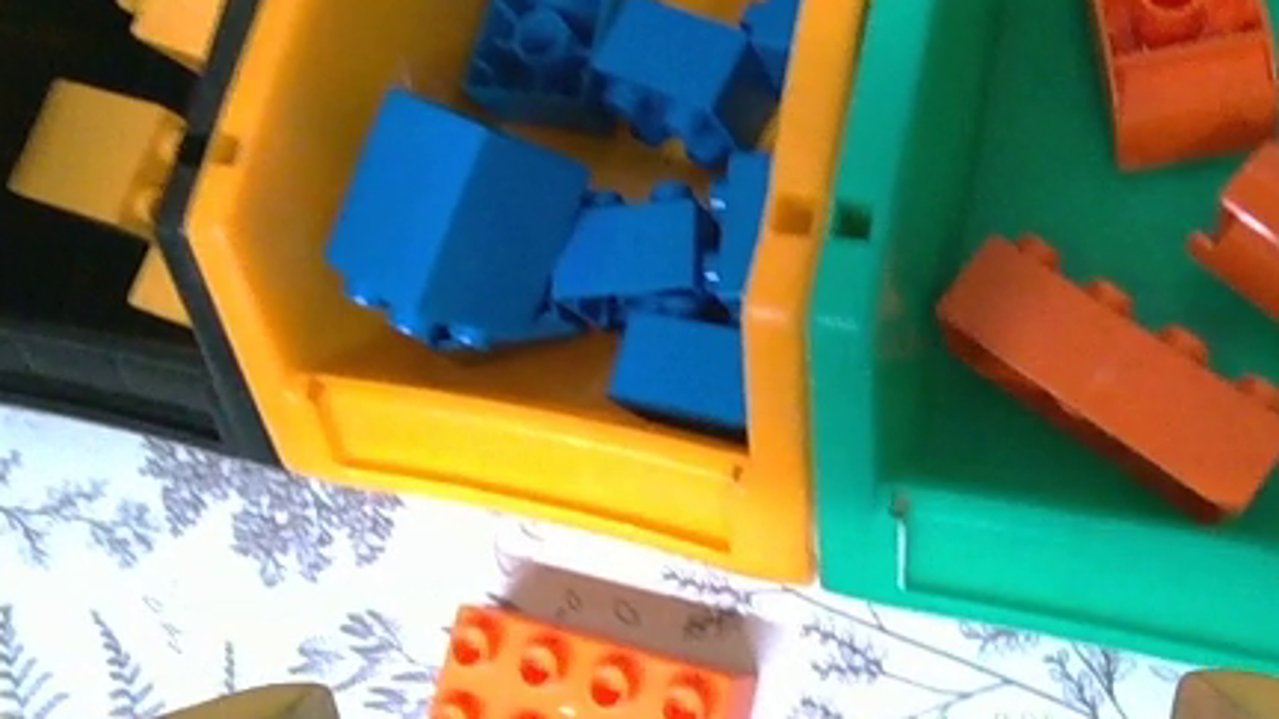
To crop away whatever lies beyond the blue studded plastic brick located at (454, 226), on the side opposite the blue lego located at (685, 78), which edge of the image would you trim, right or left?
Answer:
left
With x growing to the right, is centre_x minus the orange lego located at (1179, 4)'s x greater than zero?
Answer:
no
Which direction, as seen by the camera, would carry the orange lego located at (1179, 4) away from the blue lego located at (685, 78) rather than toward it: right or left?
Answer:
right
